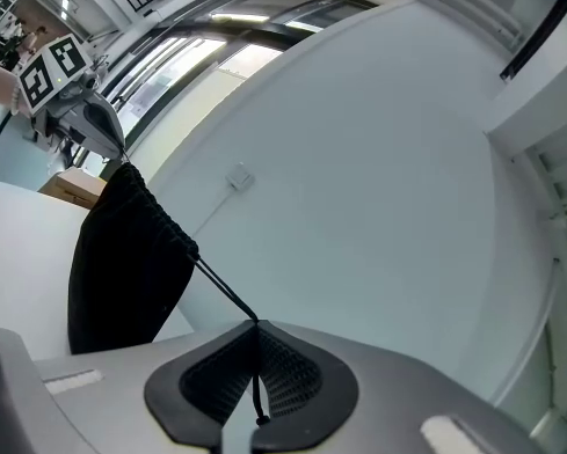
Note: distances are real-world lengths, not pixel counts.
measured distance pixel (331, 246) to pixel (211, 269): 46.3 cm
measured distance pixel (284, 253) to pixel (289, 266): 5.3 cm
measured distance pixel (371, 100) to pixel (137, 99): 234.5 cm
pixel (284, 253) camera depth: 63.4 cm
which nearer pixel (289, 266) or pixel (137, 99): Pixel (289, 266)
pixel (295, 185) distance to camera: 66.9 cm
